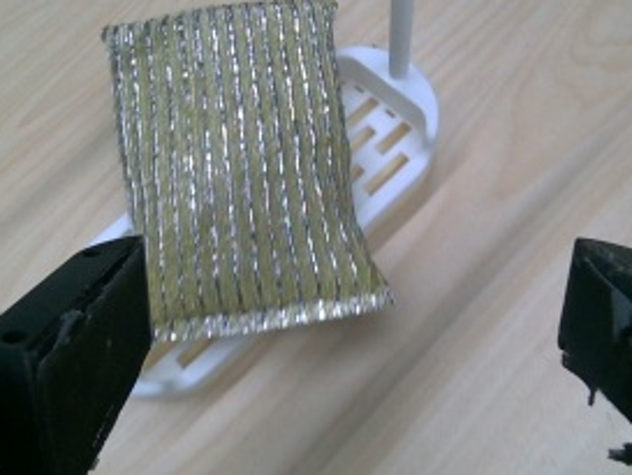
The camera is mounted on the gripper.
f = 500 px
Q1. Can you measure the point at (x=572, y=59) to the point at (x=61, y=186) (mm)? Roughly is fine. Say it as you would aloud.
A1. two hundred thirty-six millimetres

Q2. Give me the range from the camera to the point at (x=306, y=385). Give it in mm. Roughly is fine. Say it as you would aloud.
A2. one hundred eighty-six millimetres

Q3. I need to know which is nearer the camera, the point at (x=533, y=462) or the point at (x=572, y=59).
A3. the point at (x=533, y=462)

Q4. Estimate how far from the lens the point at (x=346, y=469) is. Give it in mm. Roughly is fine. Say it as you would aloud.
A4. one hundred seventy-six millimetres

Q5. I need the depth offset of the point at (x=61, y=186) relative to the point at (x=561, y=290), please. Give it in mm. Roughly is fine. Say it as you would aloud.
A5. thirty-five millimetres

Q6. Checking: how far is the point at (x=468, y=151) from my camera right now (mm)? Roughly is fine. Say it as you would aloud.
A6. two hundred eleven millimetres

